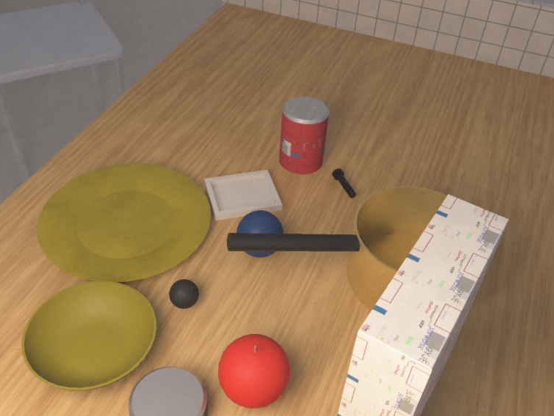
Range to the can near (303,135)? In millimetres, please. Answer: 934
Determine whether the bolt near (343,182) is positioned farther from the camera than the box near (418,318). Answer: yes
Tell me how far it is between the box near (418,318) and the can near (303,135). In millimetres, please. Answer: 516
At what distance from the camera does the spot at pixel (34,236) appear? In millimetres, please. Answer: 863
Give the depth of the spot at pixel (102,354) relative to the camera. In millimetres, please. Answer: 723
